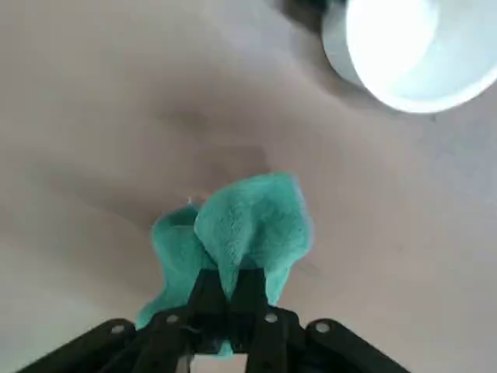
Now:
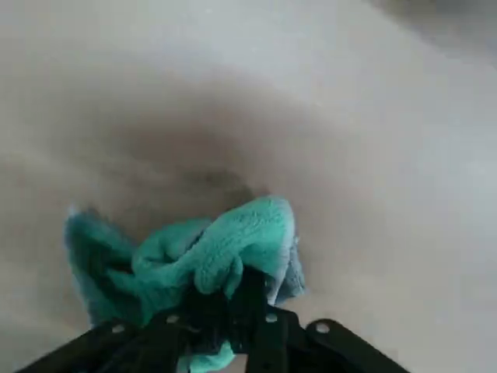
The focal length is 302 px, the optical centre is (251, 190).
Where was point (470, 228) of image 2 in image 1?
[381, 214]
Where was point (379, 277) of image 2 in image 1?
[324, 238]
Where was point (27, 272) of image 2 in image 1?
[126, 213]
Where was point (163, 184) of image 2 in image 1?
[202, 173]
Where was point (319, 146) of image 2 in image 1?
[288, 159]
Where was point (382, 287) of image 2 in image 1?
[326, 245]
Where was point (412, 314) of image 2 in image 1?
[346, 265]
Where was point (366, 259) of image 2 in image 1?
[316, 226]
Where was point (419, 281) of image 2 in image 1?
[350, 244]
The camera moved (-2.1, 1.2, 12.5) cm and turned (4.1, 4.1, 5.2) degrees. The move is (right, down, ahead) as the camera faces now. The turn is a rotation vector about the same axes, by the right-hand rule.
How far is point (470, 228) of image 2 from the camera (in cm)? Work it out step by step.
In image 1: (381, 214)
Lens distortion: small
With the camera's turn undone = (381, 214) rotated by (-4.1, -4.1, -5.2) degrees = (359, 224)
Parallax in x = 359 - 470 = -111 px
Pixels from centre = 359 - 251 = 108 px
Depth = (focal length × move right - pixels from centre × move ahead) / parallax = (302 × (-2.1) - 108 × 12.5) / (-111) = (-634.2 - 1350) / (-111) = -1984.2 / (-111) = 17.9 cm
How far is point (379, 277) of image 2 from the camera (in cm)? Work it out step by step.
In image 1: (324, 238)
Lens distortion: small
With the camera's turn undone = (324, 238) rotated by (-4.1, -4.1, -5.2) degrees = (307, 254)
Parallax in x = 307 - 379 = -72 px
Pixels from centre = 307 - 251 = 56 px
Depth = (focal length × move right - pixels from centre × move ahead) / parallax = (302 × (-2.1) - 56 × 12.5) / (-72) = (-634.2 - 700) / (-72) = -1334.2 / (-72) = 18.5 cm
